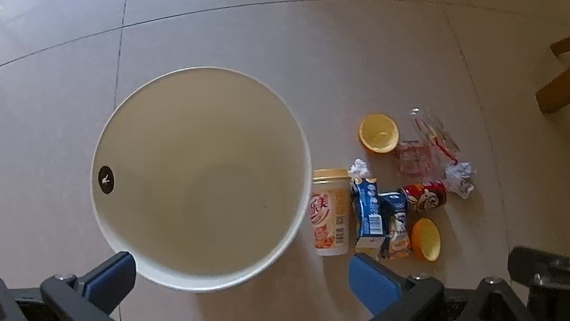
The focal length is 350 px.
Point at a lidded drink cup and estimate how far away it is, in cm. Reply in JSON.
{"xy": [331, 211], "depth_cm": 54.1}
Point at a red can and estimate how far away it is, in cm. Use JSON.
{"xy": [424, 195], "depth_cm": 55.2}
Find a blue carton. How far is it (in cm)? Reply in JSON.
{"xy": [368, 218], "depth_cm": 53.1}
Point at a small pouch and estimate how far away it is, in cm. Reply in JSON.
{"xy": [396, 229], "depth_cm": 54.5}
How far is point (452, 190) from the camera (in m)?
0.579
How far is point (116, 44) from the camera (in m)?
0.706
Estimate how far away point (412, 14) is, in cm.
67.7
